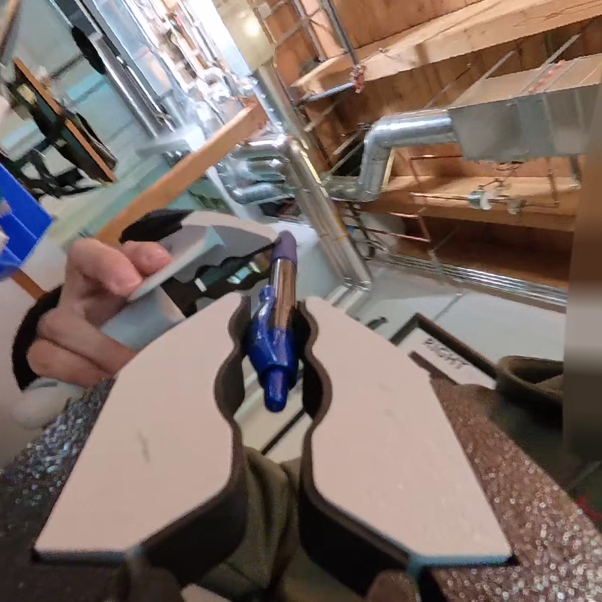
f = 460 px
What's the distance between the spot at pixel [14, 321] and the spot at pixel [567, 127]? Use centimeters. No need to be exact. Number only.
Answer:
232
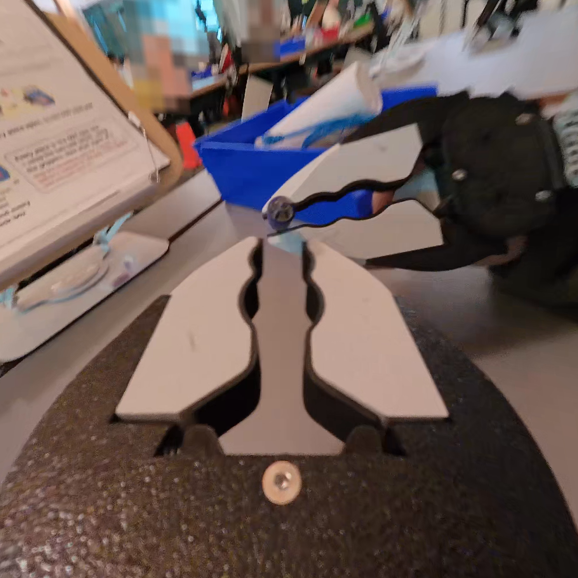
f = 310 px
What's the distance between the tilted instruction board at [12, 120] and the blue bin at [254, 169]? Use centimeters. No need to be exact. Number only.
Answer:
25
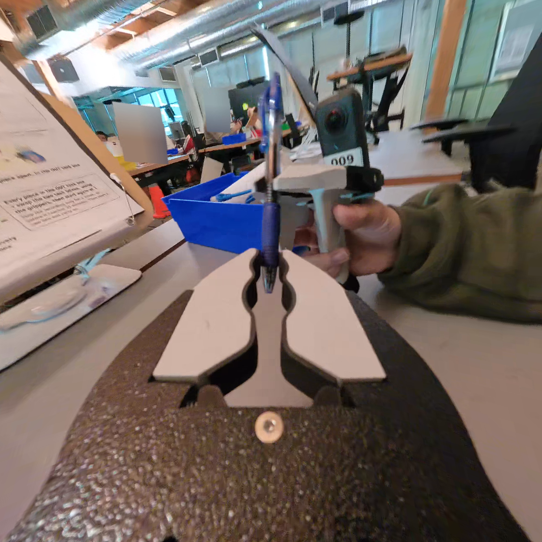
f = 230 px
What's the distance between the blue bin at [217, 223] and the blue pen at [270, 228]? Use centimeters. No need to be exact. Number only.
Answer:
29
